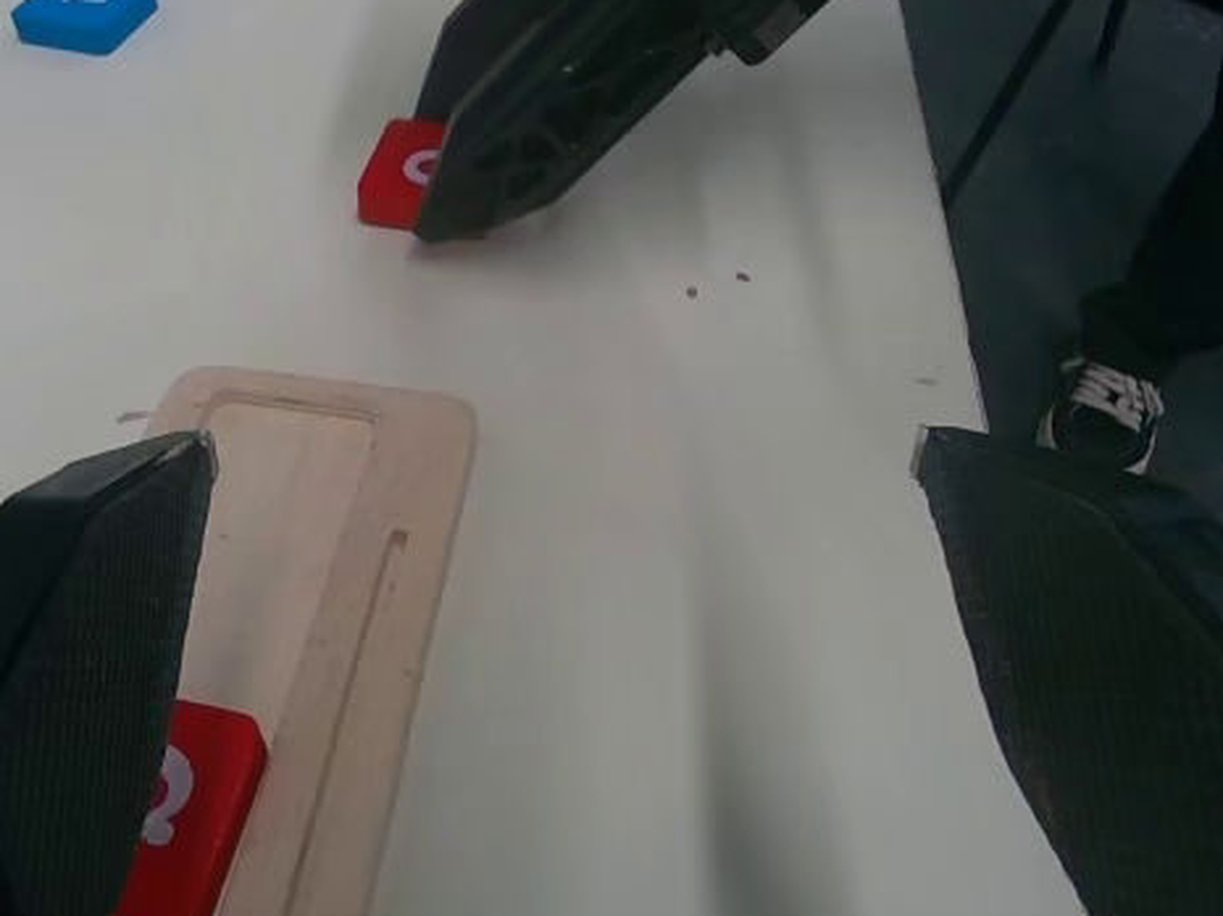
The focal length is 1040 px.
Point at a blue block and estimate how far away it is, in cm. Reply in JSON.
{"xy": [90, 11], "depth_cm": 29.2}
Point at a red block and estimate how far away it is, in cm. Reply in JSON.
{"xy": [406, 156], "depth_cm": 24.1}
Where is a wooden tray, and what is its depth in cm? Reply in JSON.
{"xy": [340, 490], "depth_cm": 18.2}
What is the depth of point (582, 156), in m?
0.21
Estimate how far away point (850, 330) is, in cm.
21.3
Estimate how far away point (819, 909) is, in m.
0.14
